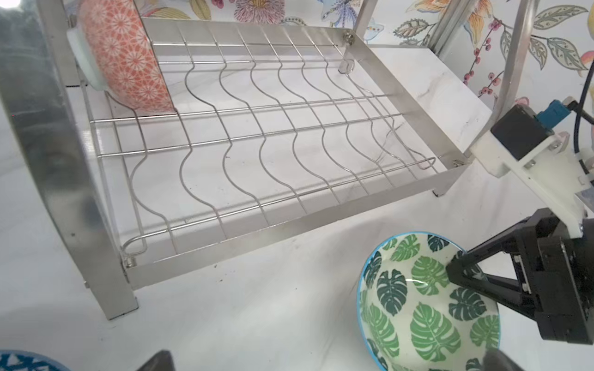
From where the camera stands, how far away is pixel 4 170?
0.301 m

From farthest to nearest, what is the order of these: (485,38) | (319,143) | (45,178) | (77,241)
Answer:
1. (485,38)
2. (319,143)
3. (77,241)
4. (45,178)

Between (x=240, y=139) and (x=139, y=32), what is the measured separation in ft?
0.479

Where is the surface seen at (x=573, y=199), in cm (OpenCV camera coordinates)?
(19.8, 0.9, 20.2)

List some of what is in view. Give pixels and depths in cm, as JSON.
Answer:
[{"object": "orange-patterned bowl", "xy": [120, 47], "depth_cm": 26.2}]

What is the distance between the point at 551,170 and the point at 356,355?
0.209m

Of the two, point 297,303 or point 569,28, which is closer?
point 297,303

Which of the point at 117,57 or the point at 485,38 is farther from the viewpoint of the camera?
the point at 485,38

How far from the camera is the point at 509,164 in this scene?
0.212 m

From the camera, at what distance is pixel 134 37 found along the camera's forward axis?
26.0 cm

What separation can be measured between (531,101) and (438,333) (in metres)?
0.574

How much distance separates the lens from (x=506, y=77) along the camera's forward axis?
12.03 inches

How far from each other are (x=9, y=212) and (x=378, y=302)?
0.319 m

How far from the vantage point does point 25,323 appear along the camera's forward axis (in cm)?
23.7

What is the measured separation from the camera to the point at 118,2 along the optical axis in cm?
25.8

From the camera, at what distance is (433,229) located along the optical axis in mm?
376

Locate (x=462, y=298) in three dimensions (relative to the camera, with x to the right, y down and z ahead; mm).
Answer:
(154, 98, 273)

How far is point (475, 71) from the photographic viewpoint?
2.302 ft
